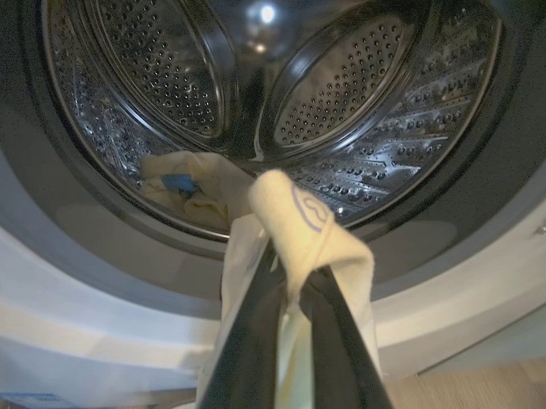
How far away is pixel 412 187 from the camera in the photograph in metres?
0.260

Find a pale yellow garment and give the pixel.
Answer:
(307, 228)

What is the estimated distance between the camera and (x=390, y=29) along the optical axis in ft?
1.351

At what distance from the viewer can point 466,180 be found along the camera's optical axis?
20.7cm

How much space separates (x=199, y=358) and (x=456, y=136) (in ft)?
1.066

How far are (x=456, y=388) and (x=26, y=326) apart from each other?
2.395ft

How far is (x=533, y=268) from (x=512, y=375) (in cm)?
61.0

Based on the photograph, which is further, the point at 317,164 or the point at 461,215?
the point at 317,164

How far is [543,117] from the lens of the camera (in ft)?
0.454

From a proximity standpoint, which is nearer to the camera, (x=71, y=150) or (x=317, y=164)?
(x=71, y=150)

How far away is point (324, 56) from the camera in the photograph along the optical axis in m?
0.445

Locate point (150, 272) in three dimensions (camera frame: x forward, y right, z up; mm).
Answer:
(220, -93, -52)

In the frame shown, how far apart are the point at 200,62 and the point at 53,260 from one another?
1.244 feet

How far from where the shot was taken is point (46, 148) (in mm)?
170

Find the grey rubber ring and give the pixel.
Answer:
(431, 238)

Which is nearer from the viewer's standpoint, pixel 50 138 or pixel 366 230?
pixel 50 138

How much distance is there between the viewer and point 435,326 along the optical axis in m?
0.274

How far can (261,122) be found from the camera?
52.3 cm

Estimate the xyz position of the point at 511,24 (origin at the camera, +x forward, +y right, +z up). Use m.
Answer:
(0.139, 0.135, 0.103)
